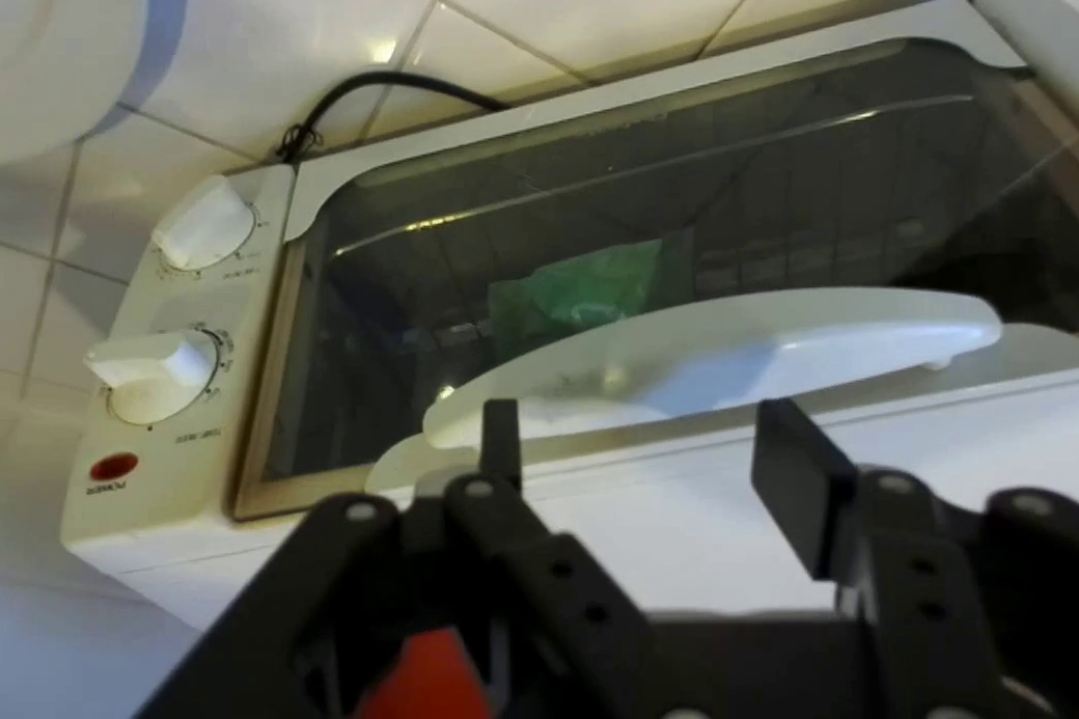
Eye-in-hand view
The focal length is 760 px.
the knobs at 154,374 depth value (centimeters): 25
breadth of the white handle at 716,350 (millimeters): 28
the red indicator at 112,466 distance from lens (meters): 0.24
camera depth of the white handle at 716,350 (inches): 7
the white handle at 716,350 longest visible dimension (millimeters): 143
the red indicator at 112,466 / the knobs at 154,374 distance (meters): 0.03
